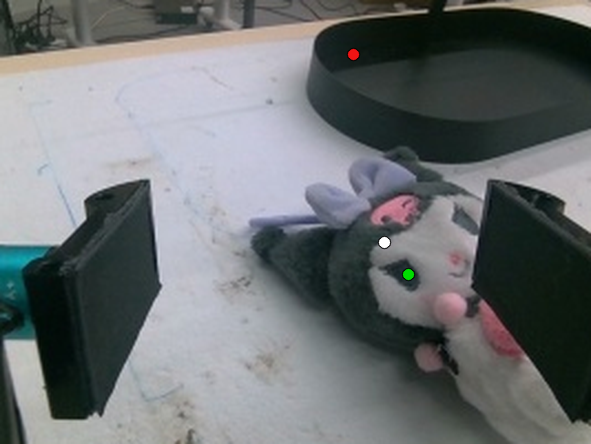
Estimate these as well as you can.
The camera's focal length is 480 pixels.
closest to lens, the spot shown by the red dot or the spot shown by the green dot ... the spot shown by the green dot
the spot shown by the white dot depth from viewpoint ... 7 in
